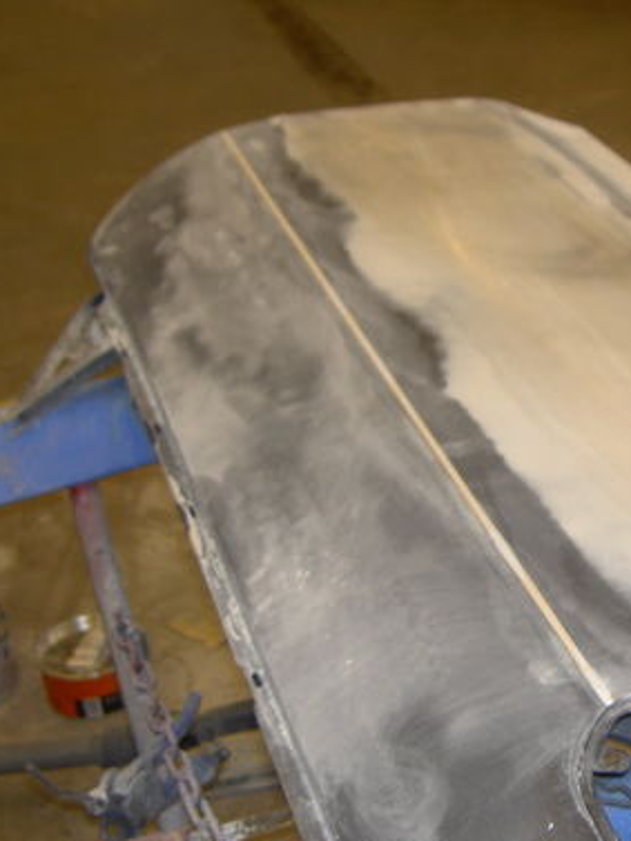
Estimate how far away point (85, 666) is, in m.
2.369
